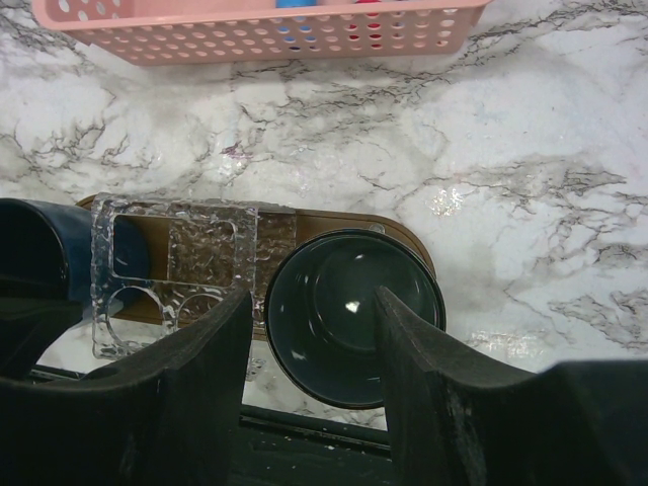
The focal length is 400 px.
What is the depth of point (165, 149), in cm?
33.6
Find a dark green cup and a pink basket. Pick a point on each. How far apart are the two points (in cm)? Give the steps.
Dark green cup: pixel (349, 305), depth ≈ 27.5 cm
Pink basket: pixel (254, 34), depth ≈ 26.5 cm
Offset across the image ≈ 19.4 cm
Depth offset = 27.5 - 26.5 = 1.0 cm
Total distance = √(offset across the image² + depth offset²) = √(19.4² + 1.0²) = 19.4 cm
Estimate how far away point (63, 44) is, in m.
0.35
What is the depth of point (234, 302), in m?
0.13
